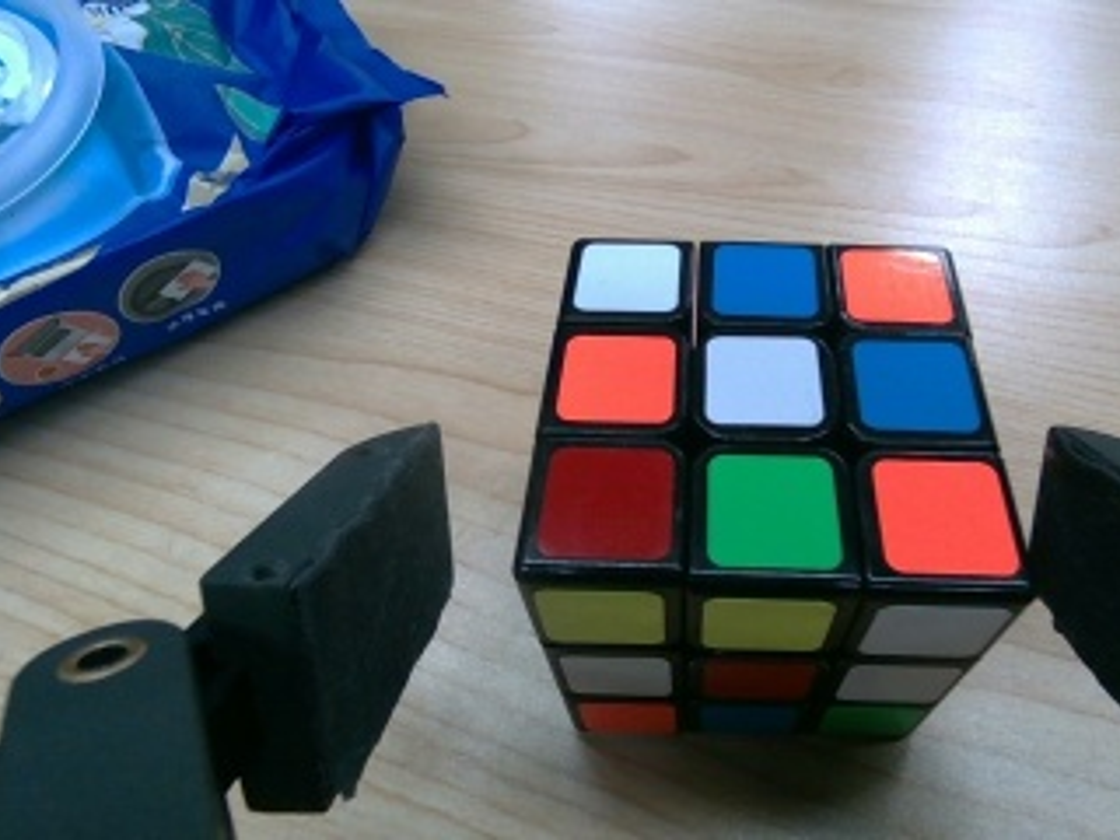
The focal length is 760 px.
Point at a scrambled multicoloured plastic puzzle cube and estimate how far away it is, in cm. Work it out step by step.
Position in the image: (768, 565)
Edges: (531, 485), (1007, 492)
Span in pixels = sqrt((1007 - 531)^2 + (492 - 485)^2) = 476 px
Physical span: about 4.7 cm
Depth = focal length * physical span / span in pixels = 760 * 4.7 / 476 = 7.5 cm
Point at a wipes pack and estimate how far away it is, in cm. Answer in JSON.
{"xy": [169, 131], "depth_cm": 17.1}
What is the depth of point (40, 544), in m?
0.147
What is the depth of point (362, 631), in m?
0.073
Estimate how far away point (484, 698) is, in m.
0.128
